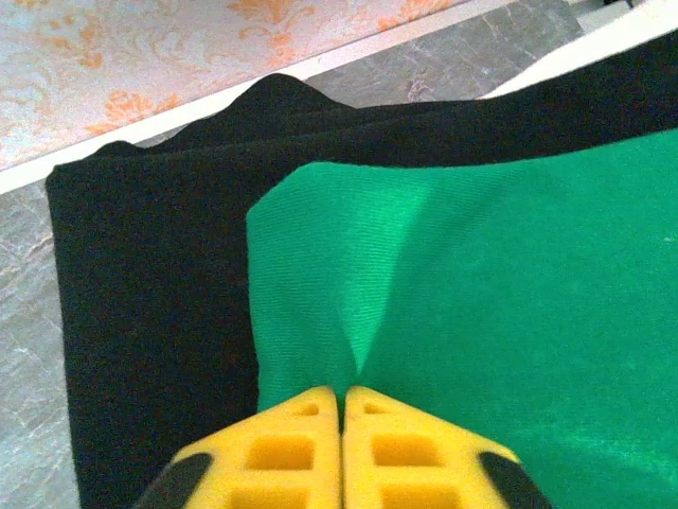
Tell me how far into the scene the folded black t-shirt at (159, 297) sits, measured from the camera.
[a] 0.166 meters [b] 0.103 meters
[b]
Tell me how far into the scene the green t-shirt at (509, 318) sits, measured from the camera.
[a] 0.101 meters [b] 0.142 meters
[a]
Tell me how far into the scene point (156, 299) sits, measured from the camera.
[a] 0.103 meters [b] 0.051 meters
[a]
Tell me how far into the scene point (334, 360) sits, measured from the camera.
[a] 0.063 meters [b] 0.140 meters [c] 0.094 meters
[c]
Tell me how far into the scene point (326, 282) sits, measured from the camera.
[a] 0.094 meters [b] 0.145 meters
[a]
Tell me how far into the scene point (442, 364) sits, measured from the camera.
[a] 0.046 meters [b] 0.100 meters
[b]
